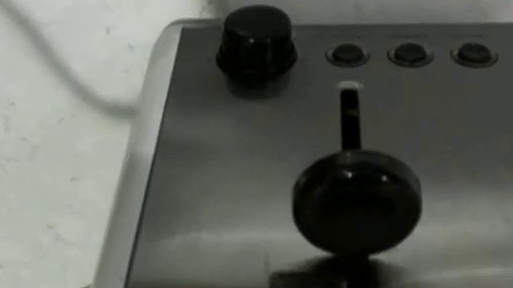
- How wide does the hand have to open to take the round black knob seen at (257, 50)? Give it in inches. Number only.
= 1.0
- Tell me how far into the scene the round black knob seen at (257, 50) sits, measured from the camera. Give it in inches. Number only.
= 10.3
